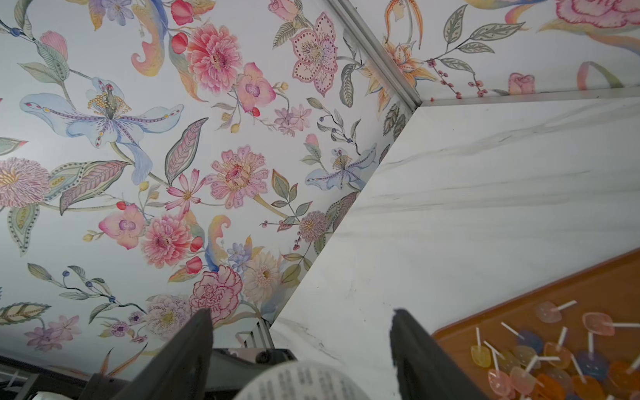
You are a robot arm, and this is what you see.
- Point (x=133, y=134) is how far from point (x=343, y=74) in meters?
- 0.530 metres
- what is distance between point (x=257, y=268) and point (x=542, y=210)
Answer in meters.
- 0.617 metres
- Looking at this photo, what's the depth of point (x=343, y=74) in meters?
- 0.696 metres
